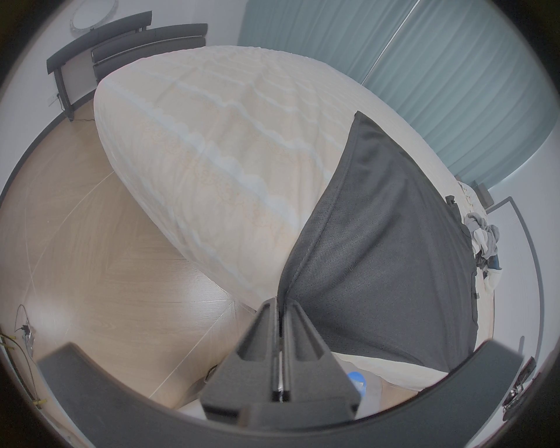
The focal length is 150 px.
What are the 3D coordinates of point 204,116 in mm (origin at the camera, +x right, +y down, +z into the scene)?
(-88, -125, 142)

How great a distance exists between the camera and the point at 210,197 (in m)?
0.117

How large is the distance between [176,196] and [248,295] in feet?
0.370

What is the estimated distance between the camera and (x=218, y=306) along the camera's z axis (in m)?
0.428

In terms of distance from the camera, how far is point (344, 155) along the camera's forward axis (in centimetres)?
18.7

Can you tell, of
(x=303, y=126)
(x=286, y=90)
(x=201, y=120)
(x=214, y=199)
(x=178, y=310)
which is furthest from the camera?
(x=178, y=310)

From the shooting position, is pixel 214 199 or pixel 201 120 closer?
pixel 214 199

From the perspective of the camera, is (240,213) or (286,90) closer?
(240,213)

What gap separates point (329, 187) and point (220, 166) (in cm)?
10.6

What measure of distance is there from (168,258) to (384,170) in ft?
2.025

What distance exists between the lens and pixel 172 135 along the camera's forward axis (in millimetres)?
123

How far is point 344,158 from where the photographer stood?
18.4cm

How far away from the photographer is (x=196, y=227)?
4.82 inches

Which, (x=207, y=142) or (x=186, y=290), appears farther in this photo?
(x=186, y=290)

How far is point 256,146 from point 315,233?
0.104 meters

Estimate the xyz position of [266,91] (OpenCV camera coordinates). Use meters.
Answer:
(-0.023, -0.227, 0.208)

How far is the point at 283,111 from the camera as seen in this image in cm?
19.1

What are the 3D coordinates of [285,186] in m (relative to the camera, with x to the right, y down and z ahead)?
(0.005, -0.035, 0.135)

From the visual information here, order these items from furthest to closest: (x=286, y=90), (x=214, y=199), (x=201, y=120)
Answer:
(x=286, y=90) → (x=201, y=120) → (x=214, y=199)

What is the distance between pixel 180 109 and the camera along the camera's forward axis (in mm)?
137

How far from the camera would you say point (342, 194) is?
15.4cm

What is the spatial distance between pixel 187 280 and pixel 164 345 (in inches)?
9.07

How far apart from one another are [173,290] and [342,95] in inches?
31.93
